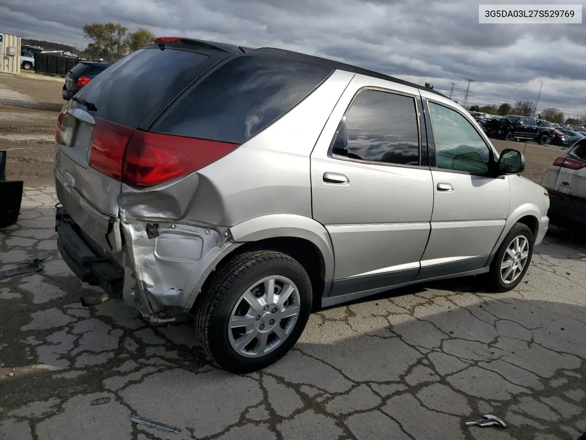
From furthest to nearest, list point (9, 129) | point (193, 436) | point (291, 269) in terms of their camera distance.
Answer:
point (9, 129), point (291, 269), point (193, 436)

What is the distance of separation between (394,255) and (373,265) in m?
0.21

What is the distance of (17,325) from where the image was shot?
3105 millimetres

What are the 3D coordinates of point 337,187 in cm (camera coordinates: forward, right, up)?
(292, 27, 19)

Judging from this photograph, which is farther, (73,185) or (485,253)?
(485,253)

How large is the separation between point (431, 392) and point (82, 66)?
533 inches

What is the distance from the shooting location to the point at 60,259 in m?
4.13

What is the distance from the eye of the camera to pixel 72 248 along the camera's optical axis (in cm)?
295

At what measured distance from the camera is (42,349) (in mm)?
2879

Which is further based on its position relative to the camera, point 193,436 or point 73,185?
point 73,185

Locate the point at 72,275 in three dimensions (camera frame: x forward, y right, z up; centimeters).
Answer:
(388, -177, -44)

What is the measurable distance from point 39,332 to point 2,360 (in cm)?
33

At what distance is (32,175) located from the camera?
6.82 metres

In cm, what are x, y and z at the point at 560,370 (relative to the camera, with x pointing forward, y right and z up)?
(346, 190, -107)

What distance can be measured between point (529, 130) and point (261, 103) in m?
33.7

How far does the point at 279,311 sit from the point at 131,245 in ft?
3.12

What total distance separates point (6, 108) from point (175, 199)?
13830 mm

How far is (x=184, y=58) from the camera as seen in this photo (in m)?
2.79

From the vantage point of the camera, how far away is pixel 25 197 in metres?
5.77

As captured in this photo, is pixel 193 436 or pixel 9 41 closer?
pixel 193 436

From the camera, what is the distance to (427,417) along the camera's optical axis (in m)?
2.75

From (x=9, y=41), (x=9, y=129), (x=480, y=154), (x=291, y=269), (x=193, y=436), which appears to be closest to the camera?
(x=193, y=436)

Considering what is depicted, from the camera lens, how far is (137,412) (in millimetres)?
2467
